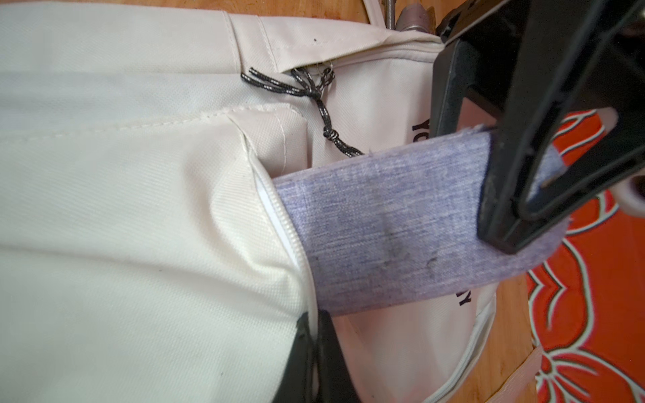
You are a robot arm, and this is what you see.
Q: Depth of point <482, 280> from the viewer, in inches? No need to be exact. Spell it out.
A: Five inches.
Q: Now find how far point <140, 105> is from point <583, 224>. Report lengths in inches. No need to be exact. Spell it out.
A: Twenty-four inches.
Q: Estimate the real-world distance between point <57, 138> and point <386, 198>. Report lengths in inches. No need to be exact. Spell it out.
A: Six inches.
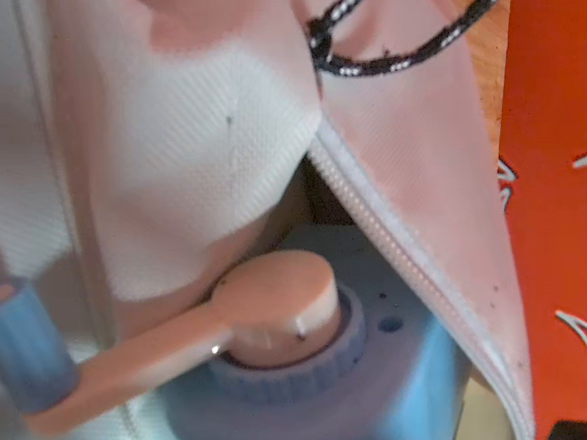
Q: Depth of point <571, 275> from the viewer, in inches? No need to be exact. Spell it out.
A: Twenty-one inches.
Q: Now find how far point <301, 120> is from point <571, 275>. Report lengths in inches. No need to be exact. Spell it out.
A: Twenty-one inches.
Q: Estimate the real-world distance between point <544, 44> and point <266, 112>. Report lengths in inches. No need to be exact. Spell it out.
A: Twenty-one inches.
